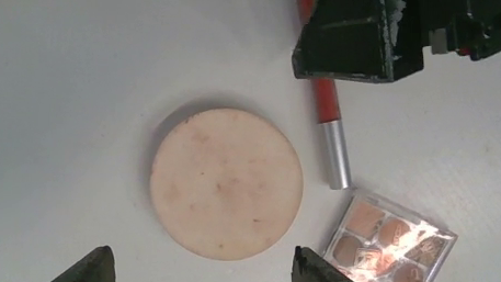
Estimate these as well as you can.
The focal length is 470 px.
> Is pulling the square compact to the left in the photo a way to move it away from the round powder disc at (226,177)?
no
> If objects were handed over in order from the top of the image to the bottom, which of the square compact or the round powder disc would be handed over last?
the square compact
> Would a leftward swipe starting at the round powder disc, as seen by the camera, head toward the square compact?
no
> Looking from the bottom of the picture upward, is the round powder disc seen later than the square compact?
yes
